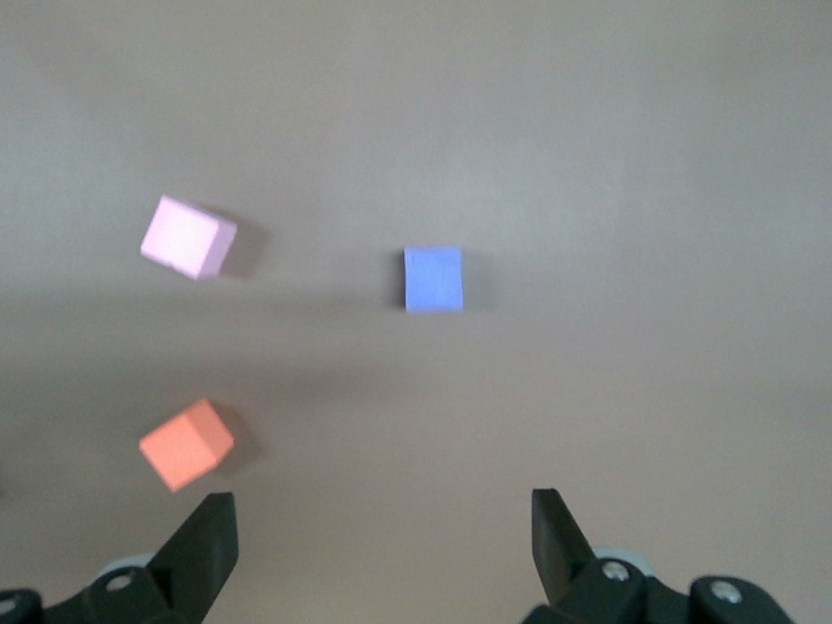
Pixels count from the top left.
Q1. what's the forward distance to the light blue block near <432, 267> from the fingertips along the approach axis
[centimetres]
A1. That'd be 37 centimetres.

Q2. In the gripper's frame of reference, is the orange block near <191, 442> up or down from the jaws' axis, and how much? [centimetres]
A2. Go 12 centimetres down.

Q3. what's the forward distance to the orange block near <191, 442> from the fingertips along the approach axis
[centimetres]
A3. That'd be 36 centimetres.

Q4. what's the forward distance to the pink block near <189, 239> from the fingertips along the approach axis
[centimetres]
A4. That'd be 35 centimetres.

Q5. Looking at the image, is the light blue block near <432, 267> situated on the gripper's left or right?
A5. Hmm, right.

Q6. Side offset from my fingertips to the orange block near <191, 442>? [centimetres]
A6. It's 23 centimetres to the left.

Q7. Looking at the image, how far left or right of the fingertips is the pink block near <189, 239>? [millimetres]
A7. My estimate is 215 millimetres to the left.

